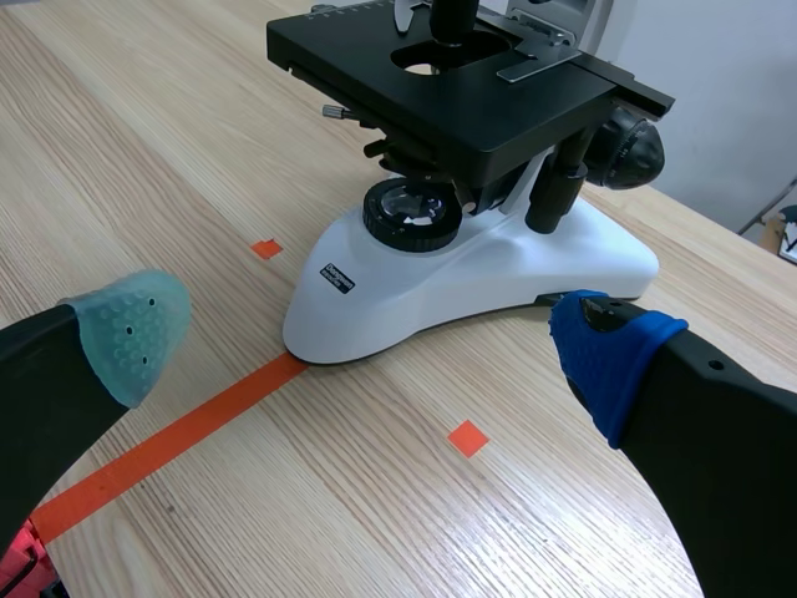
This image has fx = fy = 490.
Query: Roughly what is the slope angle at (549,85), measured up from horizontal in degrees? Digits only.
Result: 3
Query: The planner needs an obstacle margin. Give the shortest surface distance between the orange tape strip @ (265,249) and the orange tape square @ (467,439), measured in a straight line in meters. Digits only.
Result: 0.193
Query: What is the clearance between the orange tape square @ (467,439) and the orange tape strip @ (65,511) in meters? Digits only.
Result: 0.102
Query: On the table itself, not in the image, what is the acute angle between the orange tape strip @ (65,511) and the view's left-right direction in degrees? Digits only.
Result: 45
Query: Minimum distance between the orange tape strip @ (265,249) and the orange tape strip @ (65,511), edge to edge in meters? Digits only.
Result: 0.096
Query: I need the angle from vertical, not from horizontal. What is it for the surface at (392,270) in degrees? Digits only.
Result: 61
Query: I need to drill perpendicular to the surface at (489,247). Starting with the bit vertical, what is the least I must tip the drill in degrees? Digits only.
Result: 26
